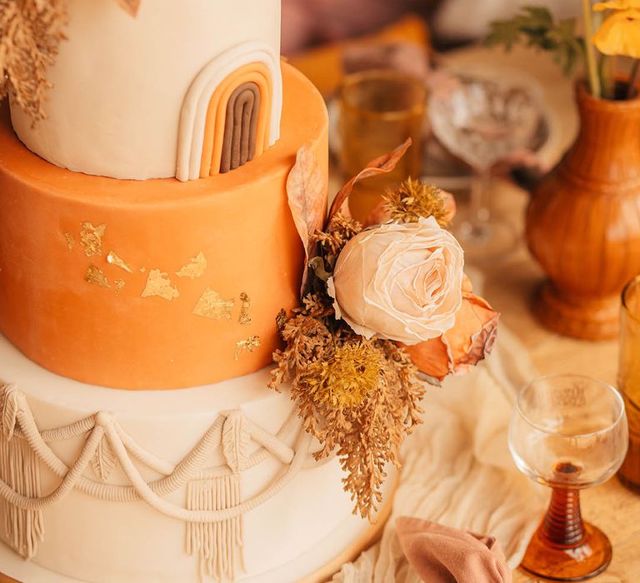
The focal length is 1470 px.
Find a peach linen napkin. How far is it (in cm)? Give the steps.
Location: (451, 553)
Edges: (397, 535), (511, 573)
Apparent size = √((511 - 397)² + (573 - 535)²) = 120 px
True size ≈ 6.7 cm
Distance from the camera = focal length × true size / apparent size = 1470 × 6.7 / 120 = 82.1 cm
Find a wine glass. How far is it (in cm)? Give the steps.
Location: (567, 463)
Edges: (566, 580), (569, 375)
Apparent size = √((569 - 566)² + (580 - 375)²) = 205 px
True size ≈ 12.0 cm
Distance from the camera = focal length × true size / apparent size = 1470 × 12.0 / 205 = 86.0 cm
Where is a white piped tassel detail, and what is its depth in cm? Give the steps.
Location: (220, 497)
Edges: (212, 575), (235, 411)
Apparent size = √((235 - 212)² + (575 - 411)²) = 166 px
True size ≈ 9.2 cm
Distance from the camera = focal length × true size / apparent size = 1470 × 9.2 / 166 = 81.5 cm
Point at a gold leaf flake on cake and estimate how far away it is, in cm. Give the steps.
Location: (213, 306)
Edges: (197, 302), (232, 309)
Apparent size = √((232 - 197)² + (309 - 302)²) = 36 px
True size ≈ 1.8 cm
Distance from the camera = focal length × true size / apparent size = 1470 × 1.8 / 36 = 73.5 cm
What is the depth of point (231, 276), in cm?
76.7
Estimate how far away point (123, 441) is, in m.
0.779
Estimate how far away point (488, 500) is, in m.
0.901
